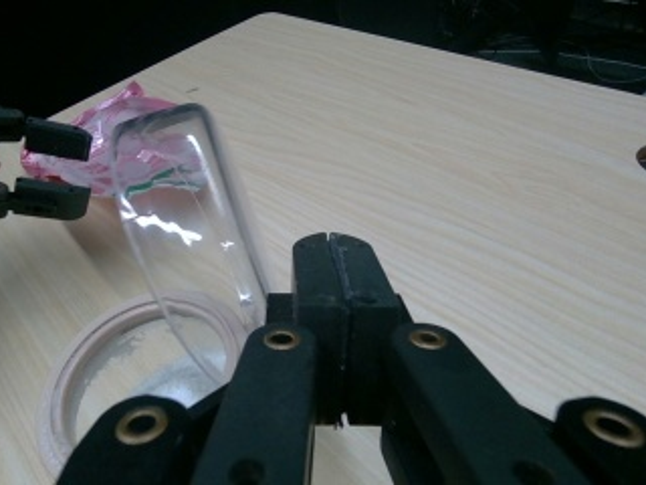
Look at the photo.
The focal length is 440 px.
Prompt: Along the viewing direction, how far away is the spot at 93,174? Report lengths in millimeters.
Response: 338

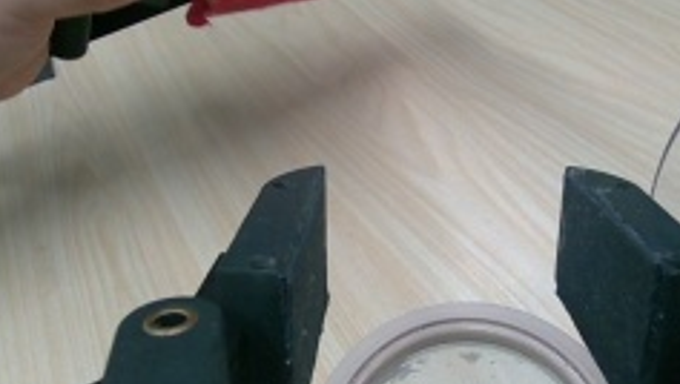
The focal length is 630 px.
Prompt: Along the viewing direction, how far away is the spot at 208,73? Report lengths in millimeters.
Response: 447

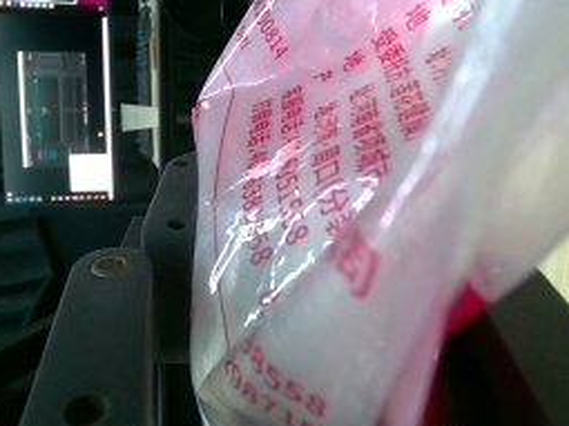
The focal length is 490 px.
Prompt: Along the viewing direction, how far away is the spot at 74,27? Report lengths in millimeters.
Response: 1930

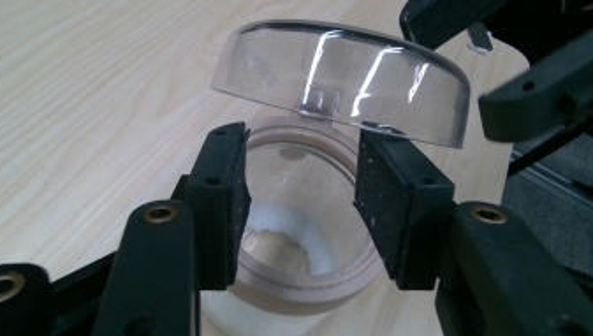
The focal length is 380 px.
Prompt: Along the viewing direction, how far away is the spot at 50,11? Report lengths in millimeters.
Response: 299

